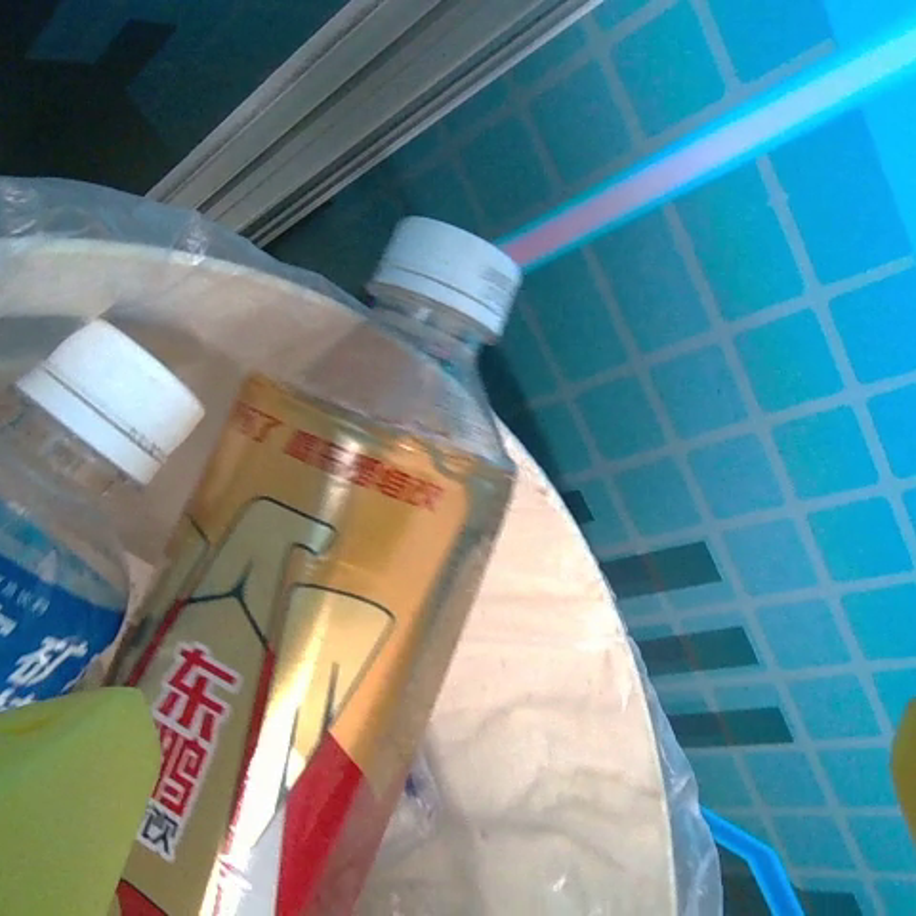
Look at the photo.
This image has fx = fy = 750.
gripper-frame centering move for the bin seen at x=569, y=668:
0.6 inches right and 3.8 inches down
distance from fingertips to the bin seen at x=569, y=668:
5.9 inches
